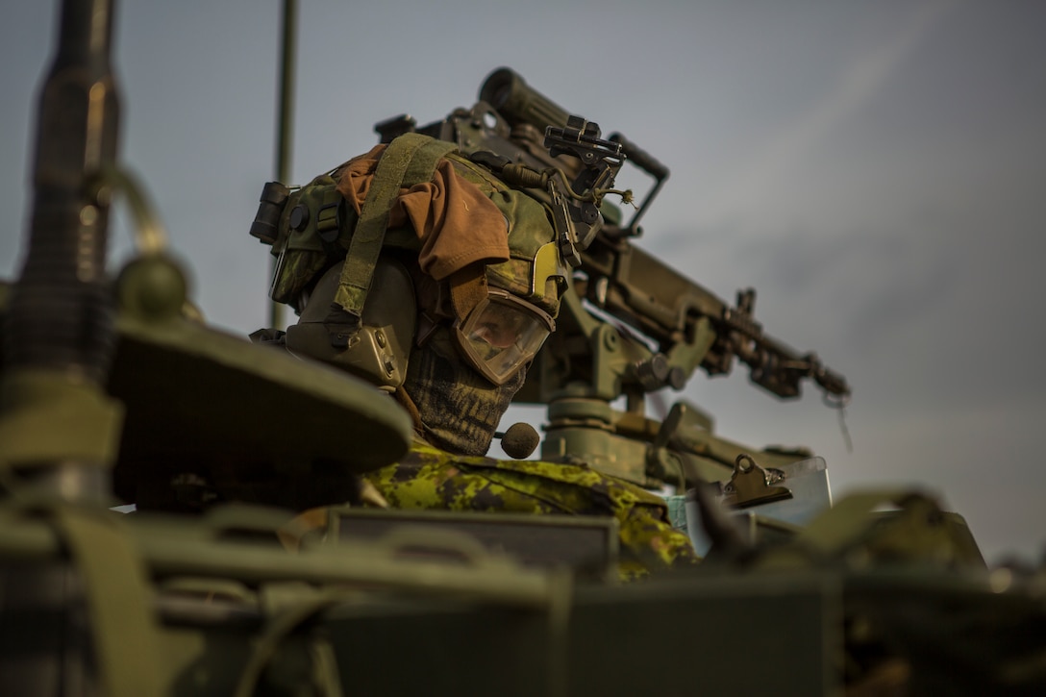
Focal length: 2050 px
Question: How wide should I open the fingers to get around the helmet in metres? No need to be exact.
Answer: 0.3 metres

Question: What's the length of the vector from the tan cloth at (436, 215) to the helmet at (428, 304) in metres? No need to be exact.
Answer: 0.1 metres

